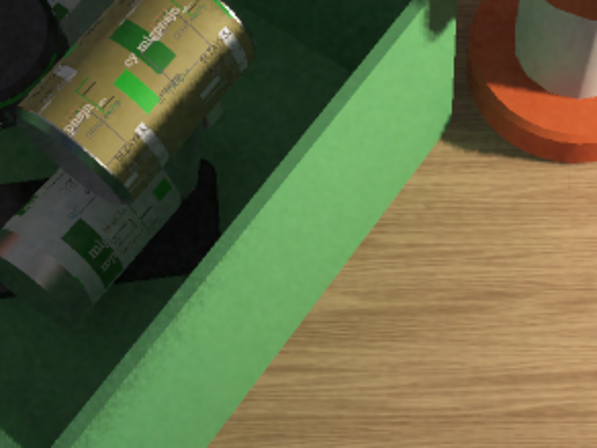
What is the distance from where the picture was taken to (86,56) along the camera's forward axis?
531mm

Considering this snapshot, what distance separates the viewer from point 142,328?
63.5 centimetres

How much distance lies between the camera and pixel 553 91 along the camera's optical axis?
625 millimetres

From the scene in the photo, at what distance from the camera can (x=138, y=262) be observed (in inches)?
25.27

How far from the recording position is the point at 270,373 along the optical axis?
0.620 meters

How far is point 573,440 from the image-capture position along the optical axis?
1.923 ft

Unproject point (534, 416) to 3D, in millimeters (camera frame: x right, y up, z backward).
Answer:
(132, -107, -594)

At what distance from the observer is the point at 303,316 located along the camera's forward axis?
0.626 metres

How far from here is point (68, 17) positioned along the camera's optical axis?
639mm
